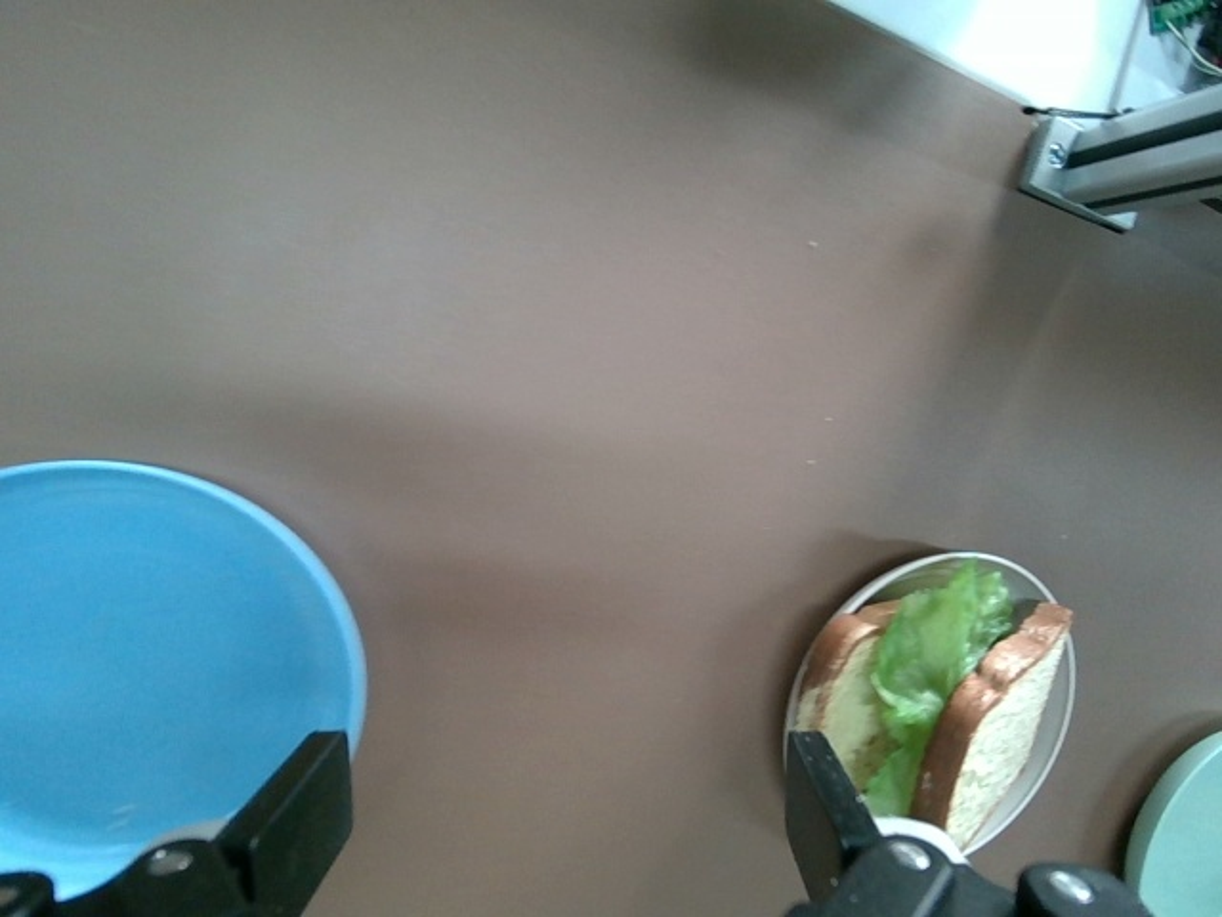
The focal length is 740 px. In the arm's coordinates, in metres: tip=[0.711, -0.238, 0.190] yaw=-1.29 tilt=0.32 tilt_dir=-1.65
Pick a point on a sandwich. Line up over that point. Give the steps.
Sandwich: at (927, 686)
Spot straight below the gripper: (471, 520)
Error right in the image ~ 0.225 m
Error up in the image ~ -0.100 m
Image right, in the arm's axes = (cos(yaw), sin(yaw)) = (cos(-1.29), sin(-1.29)) = (0.277, -0.961)
Image up, in the arm's axes = (-sin(yaw), cos(yaw)) = (0.961, 0.277)
Move = error right * image right + error up * image up = 0.225 * (0.277, -0.961) + (-0.100) * (0.961, 0.277) = (-0.034, -0.244) m
Goal = tip + move = (0.711, -0.238) + (-0.034, -0.244) = (0.677, -0.482) m
Length of the move = sqrt((-0.034)**2 + (-0.244)**2) = 0.246 m
Lined up before moving (within 0.02 m)? 0.246 >= 0.02, so no
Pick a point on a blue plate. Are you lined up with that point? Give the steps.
Blue plate: at (180, 639)
Spot straight below the gripper: (471, 520)
Error right in the image ~ -0.129 m
Error up in the image ~ -0.039 m
Image right, in the arm's axes = (cos(yaw), sin(yaw)) = (cos(-1.29), sin(-1.29)) = (0.277, -0.961)
Image up, in the arm's axes = (-sin(yaw), cos(yaw)) = (0.961, 0.277)
Move = error right * image right + error up * image up = -0.129 * (0.277, -0.961) + (-0.039) * (0.961, 0.277) = (-0.073, 0.113) m
Goal = tip + move = (0.711, -0.238) + (-0.073, 0.113) = (0.638, -0.125) m
Length of the move = sqrt((-0.073)**2 + 0.113**2) = 0.135 m
Lined up (within 0.02 m)? 0.135 >= 0.02, so no
